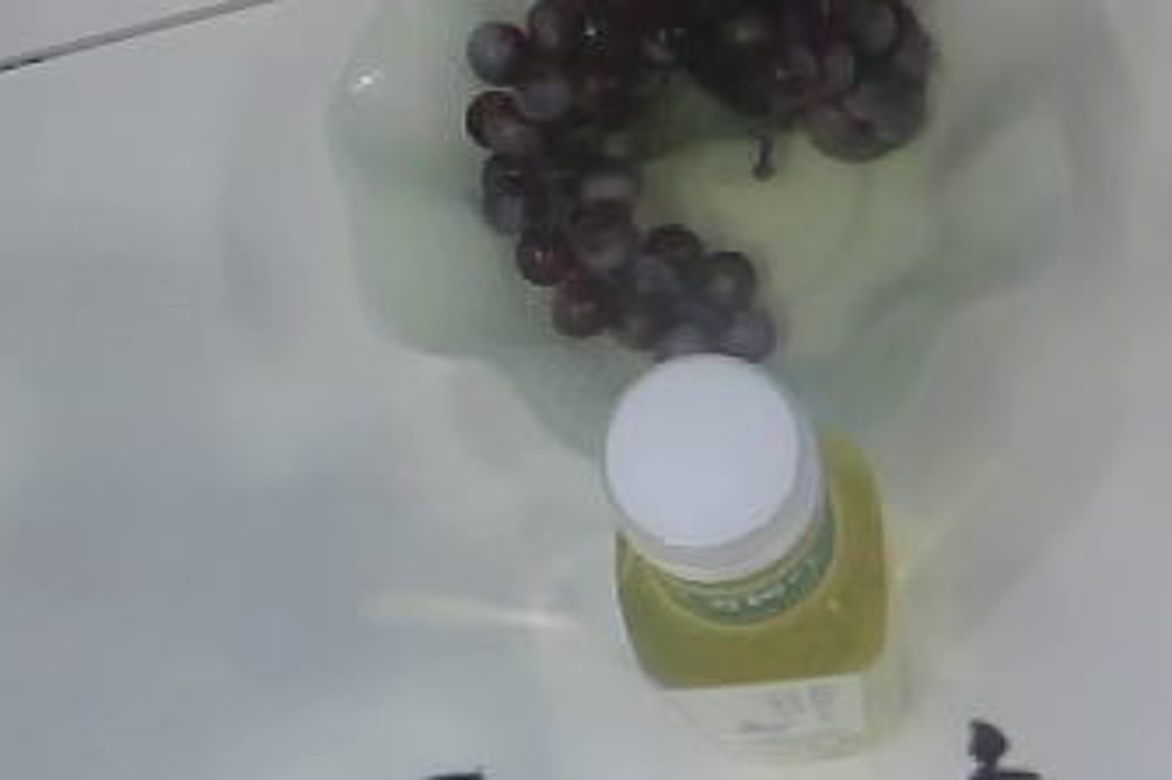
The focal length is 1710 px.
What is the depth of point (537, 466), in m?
0.539
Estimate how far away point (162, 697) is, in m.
0.534
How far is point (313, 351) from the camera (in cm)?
56.4
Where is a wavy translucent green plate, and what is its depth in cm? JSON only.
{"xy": [876, 257], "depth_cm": 54.3}
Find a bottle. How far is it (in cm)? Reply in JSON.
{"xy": [750, 554], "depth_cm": 32.0}
